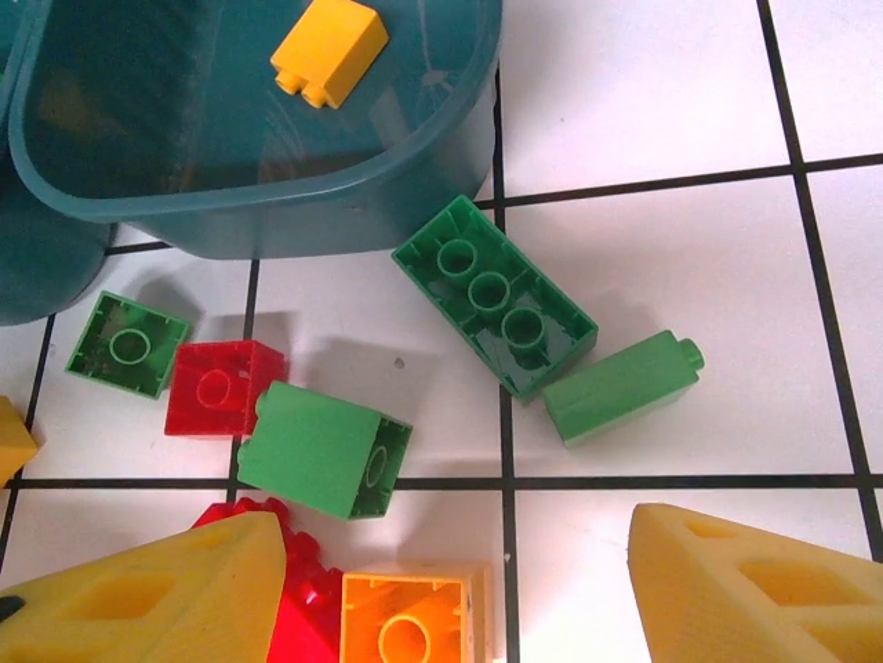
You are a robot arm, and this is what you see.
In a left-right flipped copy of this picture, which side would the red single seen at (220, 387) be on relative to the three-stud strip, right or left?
right

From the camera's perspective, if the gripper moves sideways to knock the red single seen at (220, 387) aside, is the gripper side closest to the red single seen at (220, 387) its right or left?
left

